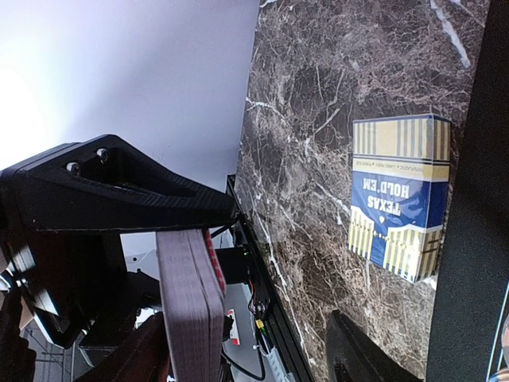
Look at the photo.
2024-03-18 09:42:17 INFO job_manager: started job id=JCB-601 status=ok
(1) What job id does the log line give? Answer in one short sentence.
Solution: The job id is JCB-601.
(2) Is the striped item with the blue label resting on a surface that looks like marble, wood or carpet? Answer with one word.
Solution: Marble
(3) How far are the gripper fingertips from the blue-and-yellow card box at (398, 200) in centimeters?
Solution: 11 cm
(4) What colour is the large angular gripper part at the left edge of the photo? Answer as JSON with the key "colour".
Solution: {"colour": "black"}
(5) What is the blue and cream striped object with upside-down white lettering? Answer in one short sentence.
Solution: It is a box of Texas Hold'em playing cards.
